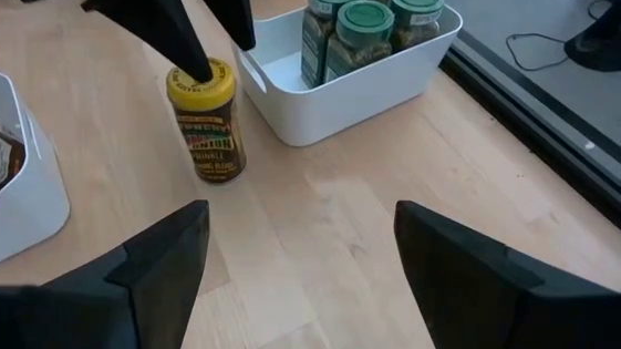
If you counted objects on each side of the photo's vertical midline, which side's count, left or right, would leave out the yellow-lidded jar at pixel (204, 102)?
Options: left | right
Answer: right
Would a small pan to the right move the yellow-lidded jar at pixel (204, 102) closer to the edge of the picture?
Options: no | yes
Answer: yes
